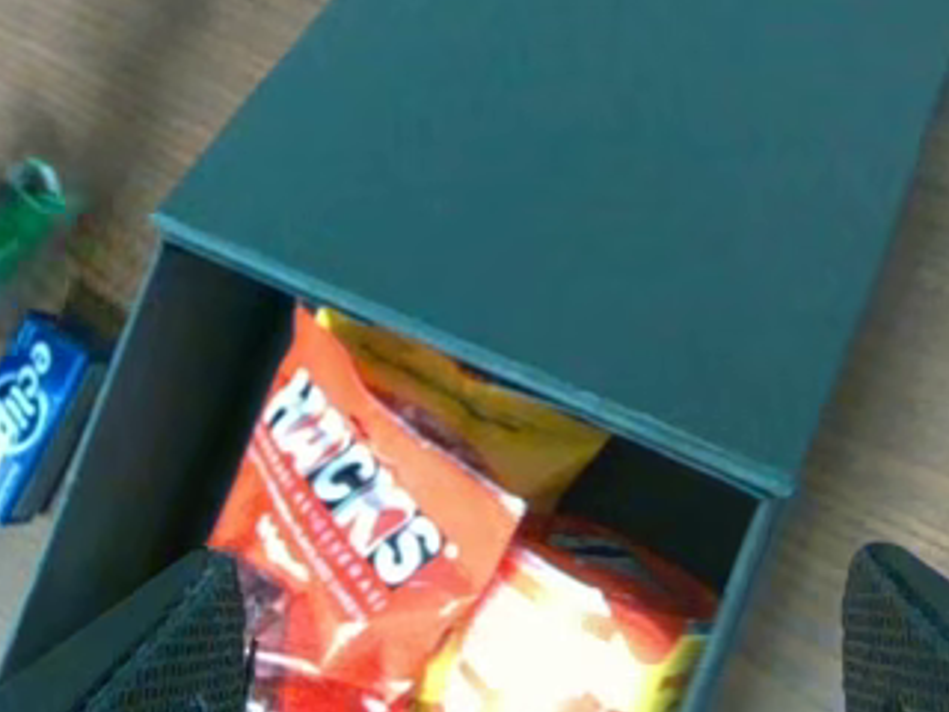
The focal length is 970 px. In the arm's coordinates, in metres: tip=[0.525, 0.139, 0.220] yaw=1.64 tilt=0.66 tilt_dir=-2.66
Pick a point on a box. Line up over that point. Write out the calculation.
Box: at (561, 158)
Spot straight below the gripper: (744, 491)
Gap right in the image ≈ -0.045 m
Gap up in the image ≈ 0.099 m
Image right, in the arm's axes = (cos(yaw), sin(yaw)) = (cos(1.64), sin(1.64)) = (-0.069, 0.998)
Image up, in the arm's axes = (-sin(yaw), cos(yaw)) = (-0.998, -0.069)
Move = gap right · image right + gap up · image up = -0.045 · (-0.069, 0.998) + 0.099 · (-0.998, -0.069) = (-0.096, -0.052) m
Target = tip + move = (0.525, 0.139) + (-0.096, -0.052) = (0.429, 0.087) m
Length of the move = √((-0.096)² + (-0.052)²) = 0.109 m
Already lined up (within 0.02 m)? 0.109 ≥ 0.02, so no
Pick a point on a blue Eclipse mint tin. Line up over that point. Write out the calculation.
Blue Eclipse mint tin: at (10, 461)
Spot straight below the gripper: (744, 491)
Gap right in the image ≈ -0.276 m
Gap up in the image ≈ 0.007 m
Image right, in the arm's axes = (cos(yaw), sin(yaw)) = (cos(1.64), sin(1.64)) = (-0.069, 0.998)
Image up, in the arm's axes = (-sin(yaw), cos(yaw)) = (-0.998, -0.069)
Move = gap right · image right + gap up · image up = -0.276 · (-0.069, 0.998) + 0.007 · (-0.998, -0.069) = (0.012, -0.276) m
Target = tip + move = (0.525, 0.139) + (0.012, -0.276) = (0.537, -0.137) m
Length of the move = √(0.012² + (-0.276)²) = 0.276 m
Already lined up (within 0.02 m)? 0.276 ≥ 0.02, so no
